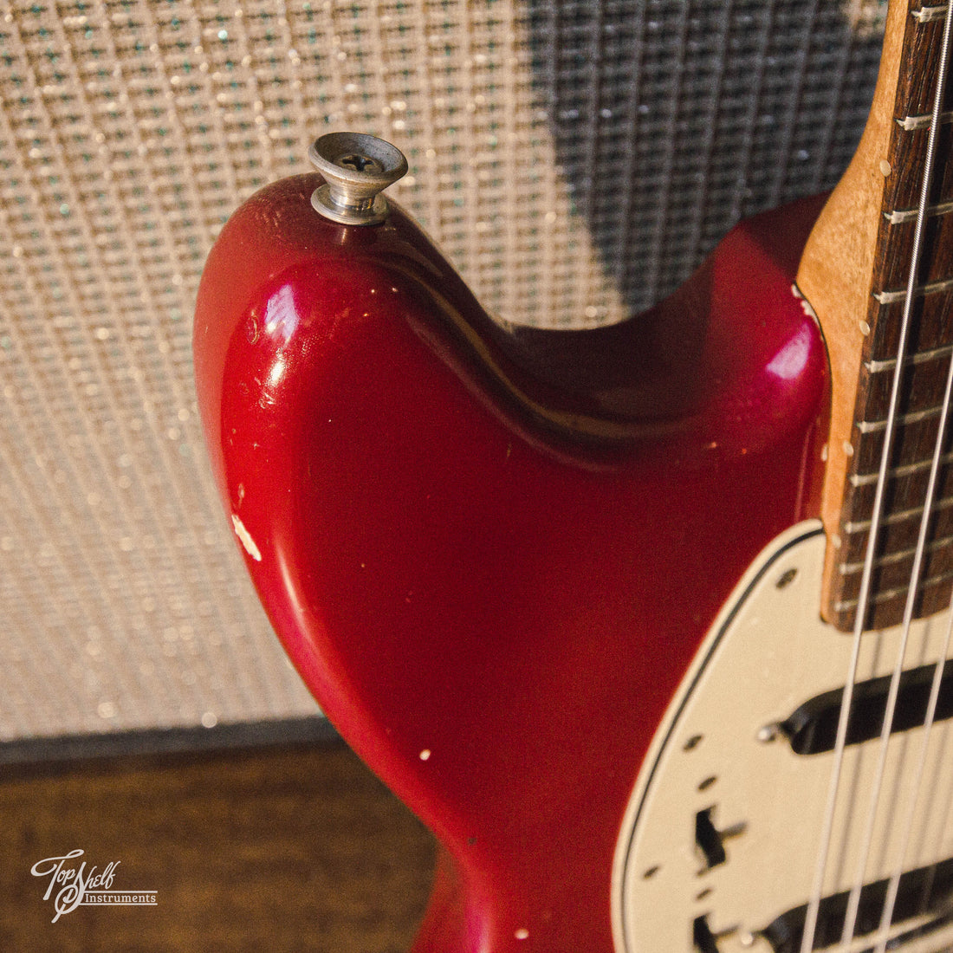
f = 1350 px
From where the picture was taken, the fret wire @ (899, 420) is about 0.25 m away.
